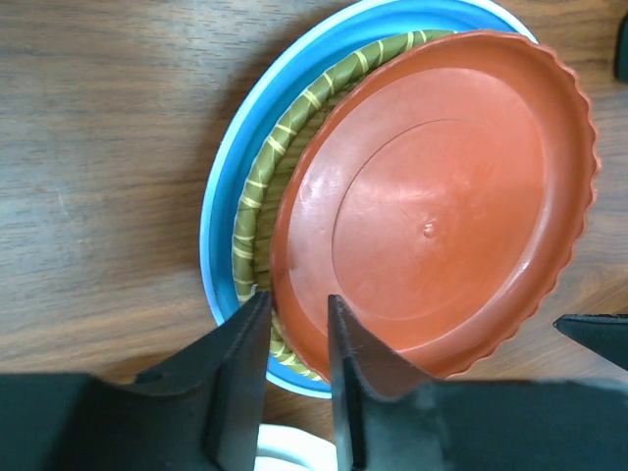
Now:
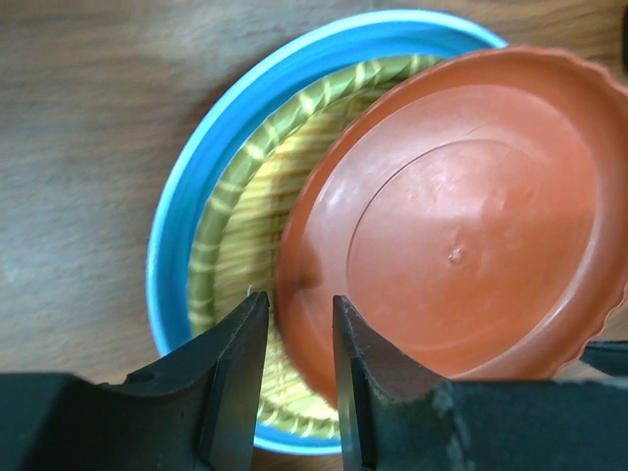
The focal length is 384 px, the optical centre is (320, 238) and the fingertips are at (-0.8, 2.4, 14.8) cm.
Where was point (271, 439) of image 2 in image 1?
[285, 380]
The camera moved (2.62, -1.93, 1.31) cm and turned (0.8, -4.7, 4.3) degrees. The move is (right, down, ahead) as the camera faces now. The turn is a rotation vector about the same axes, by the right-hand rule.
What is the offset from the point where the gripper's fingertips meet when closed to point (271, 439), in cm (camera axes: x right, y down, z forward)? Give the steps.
Same point in image 1: (285, 380)
Lens distortion: small
With the camera's turn undone = (285, 380) rotated by (-0.8, 4.7, -4.3) degrees = (327, 387)
Disparity in x = 327 - 271 = 56 px
Pixels from centre = 327 - 320 = 7 px
Depth = (focal length · move right - pixels from centre · move ahead) / disparity = (384 · 2.62 - 7 · 1.31) / 56 = (1006.08 - 9.17) / 56 = 996.91 / 56 = 17.8 cm
Right of the camera = (x - centre x) · depth / focal length = (271 - 320) · 17.8 / 384 = -2.3 cm
Down from the camera = (y - centre y) · depth / focal length = (439 - 238) · 17.8 / 384 = 9.3 cm
Offset = (right, down, depth) - fingertips = (-2.3, 9.3, 17.8) - (-0.8, 2.4, 14.8) = (-1.5, 6.9, 3.0) cm
Between the fingers? no
